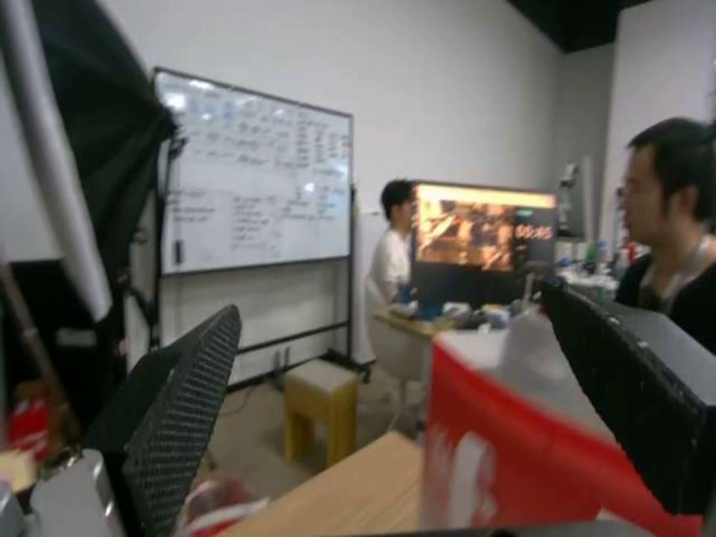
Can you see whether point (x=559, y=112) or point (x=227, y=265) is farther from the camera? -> Point (x=559, y=112)
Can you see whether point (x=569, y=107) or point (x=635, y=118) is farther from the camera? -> Point (x=569, y=107)
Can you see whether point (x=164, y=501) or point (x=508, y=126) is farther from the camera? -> Point (x=508, y=126)
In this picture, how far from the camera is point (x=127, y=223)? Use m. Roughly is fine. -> 0.9 metres
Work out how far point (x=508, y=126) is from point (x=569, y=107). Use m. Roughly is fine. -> 1.3 metres
